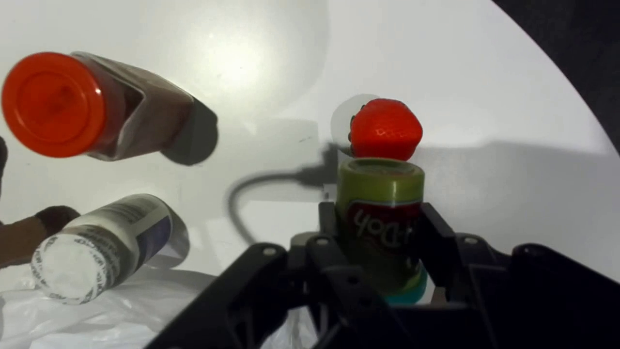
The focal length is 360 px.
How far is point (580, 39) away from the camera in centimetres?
92.3

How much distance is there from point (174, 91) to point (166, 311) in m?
0.139

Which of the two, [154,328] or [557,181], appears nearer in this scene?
[154,328]

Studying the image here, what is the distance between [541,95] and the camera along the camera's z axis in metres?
0.253

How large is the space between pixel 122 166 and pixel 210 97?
0.275ft

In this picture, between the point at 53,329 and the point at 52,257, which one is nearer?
the point at 52,257

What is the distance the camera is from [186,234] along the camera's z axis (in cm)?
27.2

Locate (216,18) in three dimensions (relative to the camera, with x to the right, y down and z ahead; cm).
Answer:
(-6.6, -11.0, 24.6)

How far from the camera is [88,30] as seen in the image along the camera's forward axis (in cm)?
24.8

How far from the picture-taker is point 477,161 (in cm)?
26.2

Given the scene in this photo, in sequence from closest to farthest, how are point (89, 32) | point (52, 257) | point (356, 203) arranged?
point (356, 203)
point (52, 257)
point (89, 32)

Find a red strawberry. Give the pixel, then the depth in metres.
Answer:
(386,129), 0.212 metres

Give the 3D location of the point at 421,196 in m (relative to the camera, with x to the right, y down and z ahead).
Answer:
(0.047, 0.008, 0.151)

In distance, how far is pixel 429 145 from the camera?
260 mm

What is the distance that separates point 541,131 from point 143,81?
26.7 centimetres

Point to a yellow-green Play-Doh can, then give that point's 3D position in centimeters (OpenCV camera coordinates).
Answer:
(380, 186), at (2.8, 0.4, 14.2)

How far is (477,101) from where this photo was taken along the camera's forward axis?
0.835 ft

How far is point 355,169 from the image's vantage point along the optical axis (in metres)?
0.152

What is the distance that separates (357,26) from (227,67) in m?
0.095

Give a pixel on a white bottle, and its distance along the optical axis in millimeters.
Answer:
(116, 242), 199 millimeters
